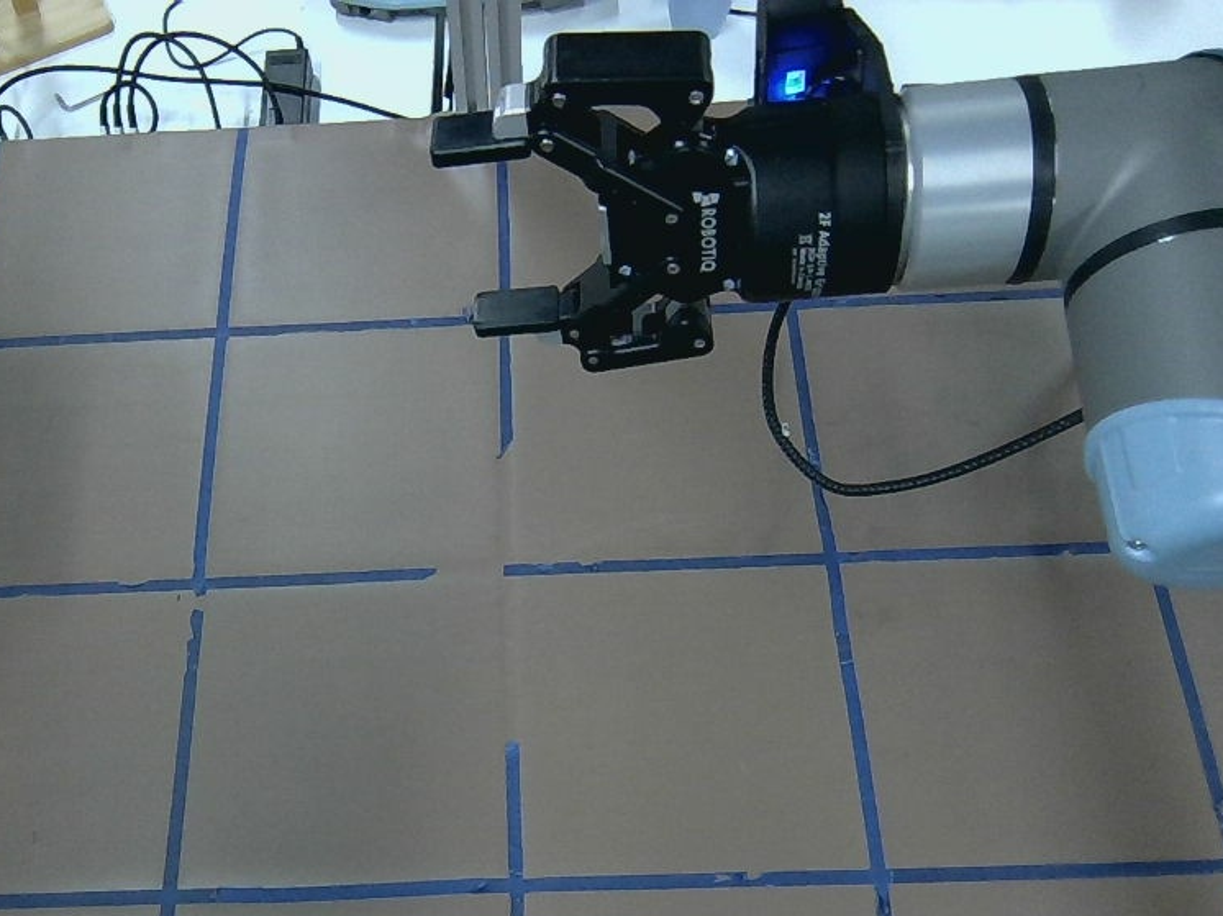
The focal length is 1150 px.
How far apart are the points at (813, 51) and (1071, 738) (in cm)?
54.7
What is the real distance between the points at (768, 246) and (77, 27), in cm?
112.0
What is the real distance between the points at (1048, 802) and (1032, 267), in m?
0.494
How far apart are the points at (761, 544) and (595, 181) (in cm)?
49.7
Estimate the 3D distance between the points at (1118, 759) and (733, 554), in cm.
30.1
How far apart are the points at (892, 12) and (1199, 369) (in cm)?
102.7
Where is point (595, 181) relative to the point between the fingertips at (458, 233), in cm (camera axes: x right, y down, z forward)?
5.2, -0.5, -4.7
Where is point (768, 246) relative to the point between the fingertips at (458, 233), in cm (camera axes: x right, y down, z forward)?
11.6, 2.0, -4.8
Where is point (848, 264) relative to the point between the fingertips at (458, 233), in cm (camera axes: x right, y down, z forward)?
14.7, 2.6, -4.5
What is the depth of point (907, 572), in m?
0.867
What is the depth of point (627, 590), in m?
0.869
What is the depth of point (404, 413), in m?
0.948
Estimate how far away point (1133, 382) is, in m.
0.383
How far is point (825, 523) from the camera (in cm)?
88.8
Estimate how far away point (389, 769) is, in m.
0.827
